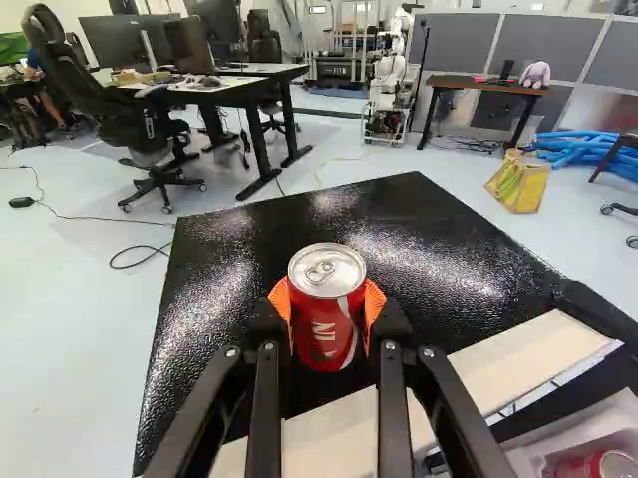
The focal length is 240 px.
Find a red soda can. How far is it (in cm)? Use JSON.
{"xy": [326, 271], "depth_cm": 16.4}
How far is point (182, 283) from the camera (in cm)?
29.0
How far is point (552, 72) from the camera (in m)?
2.301
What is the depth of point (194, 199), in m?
1.941
